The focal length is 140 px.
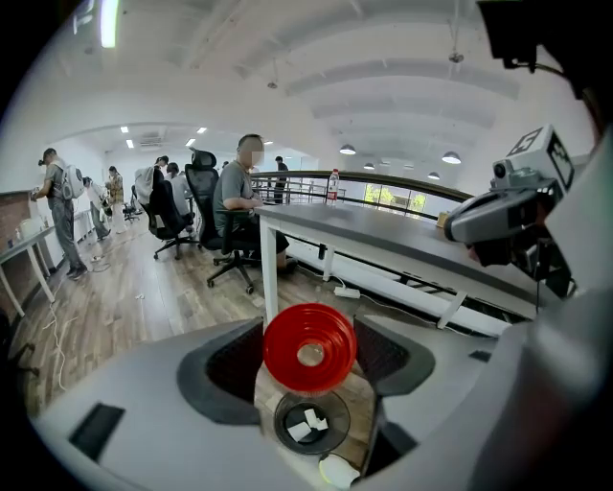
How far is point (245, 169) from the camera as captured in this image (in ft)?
3.269

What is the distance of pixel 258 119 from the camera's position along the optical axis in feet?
10.050

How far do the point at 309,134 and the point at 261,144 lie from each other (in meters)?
4.742

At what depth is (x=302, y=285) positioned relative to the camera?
1.375m

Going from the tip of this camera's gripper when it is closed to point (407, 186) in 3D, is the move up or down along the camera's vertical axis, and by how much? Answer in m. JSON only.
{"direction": "up", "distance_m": 0.540}

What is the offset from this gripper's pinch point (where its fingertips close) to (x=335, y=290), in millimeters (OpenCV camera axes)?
(255, 336, 1202)

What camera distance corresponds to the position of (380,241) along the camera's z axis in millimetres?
334

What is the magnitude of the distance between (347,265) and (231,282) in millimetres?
1237

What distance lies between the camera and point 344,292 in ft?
4.228

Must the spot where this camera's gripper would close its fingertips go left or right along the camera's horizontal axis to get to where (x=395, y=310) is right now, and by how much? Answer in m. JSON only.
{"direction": "right", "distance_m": 0.765}

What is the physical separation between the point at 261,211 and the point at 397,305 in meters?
1.317

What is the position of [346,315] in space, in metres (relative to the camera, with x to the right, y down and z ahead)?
(0.302, 0.527, 1.052)

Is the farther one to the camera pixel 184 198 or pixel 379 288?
pixel 184 198

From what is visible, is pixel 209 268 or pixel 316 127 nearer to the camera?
pixel 209 268

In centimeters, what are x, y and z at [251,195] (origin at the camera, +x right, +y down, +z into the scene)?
(-46.3, -44.2, 111.5)

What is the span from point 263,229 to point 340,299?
94.2 cm

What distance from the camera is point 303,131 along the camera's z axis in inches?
164.52

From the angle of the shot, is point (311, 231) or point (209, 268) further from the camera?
point (209, 268)

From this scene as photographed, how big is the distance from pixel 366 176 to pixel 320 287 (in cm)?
107.7

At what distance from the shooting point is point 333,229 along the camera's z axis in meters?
0.403

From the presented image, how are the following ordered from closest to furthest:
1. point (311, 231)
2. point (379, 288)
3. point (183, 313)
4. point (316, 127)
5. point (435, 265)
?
1. point (435, 265)
2. point (311, 231)
3. point (183, 313)
4. point (379, 288)
5. point (316, 127)

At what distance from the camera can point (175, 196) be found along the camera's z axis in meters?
1.425

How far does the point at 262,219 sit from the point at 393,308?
50.51 inches

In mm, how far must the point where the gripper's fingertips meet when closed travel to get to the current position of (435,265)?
329

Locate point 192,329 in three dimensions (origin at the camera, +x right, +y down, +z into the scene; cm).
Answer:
(-77.6, 55.0, 75.7)

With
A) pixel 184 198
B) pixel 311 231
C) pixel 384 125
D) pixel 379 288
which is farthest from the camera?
pixel 384 125

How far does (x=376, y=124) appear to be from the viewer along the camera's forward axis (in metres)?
3.749
